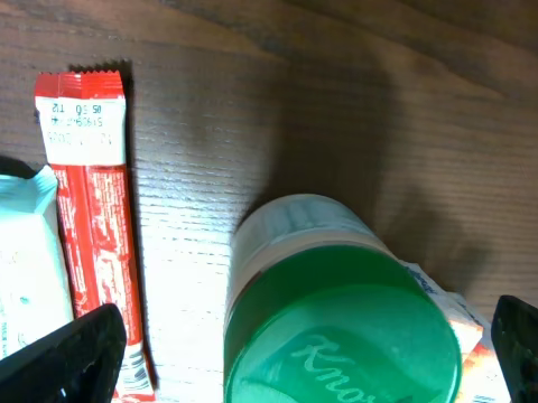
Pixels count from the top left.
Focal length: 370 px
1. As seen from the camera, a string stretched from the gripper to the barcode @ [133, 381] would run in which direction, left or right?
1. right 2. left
2.
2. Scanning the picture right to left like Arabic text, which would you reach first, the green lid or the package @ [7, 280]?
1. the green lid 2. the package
1.
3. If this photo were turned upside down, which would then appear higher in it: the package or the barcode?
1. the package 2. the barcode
2.
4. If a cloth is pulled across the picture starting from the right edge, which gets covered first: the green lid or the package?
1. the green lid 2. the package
1.
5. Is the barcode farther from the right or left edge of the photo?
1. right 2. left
1.
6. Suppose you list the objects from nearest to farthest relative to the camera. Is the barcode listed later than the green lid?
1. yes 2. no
1.
